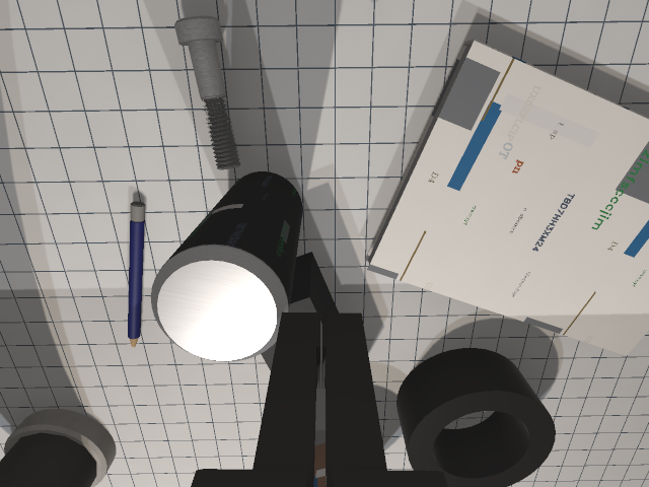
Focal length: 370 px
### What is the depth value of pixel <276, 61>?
22.7 centimeters

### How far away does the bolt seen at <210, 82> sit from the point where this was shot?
21.3 centimeters

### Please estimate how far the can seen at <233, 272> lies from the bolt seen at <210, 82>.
13.4 centimeters

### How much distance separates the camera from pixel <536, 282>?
27.1 centimeters

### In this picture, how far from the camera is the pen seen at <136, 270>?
27.2 centimeters

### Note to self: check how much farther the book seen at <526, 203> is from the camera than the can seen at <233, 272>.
11.4 centimeters

